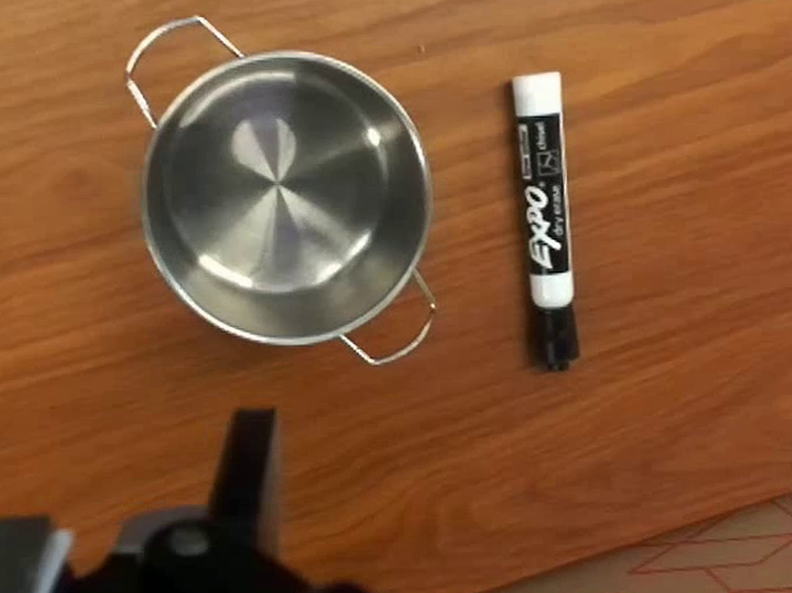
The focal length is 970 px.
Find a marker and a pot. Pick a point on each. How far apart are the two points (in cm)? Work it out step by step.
Marker: at (544, 205), depth ≈ 39.4 cm
Pot: at (288, 197), depth ≈ 38.8 cm
Offset in the image plane ≈ 10.4 cm
Depth offset = 39.4 - 38.8 = 0.6 cm
Total distance = √(offset in the image plane² + depth offset²) = √(10.4² + 0.6²) = 10.4 cm
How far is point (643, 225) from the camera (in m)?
0.42
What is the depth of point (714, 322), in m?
0.43
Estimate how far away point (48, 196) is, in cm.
37.9
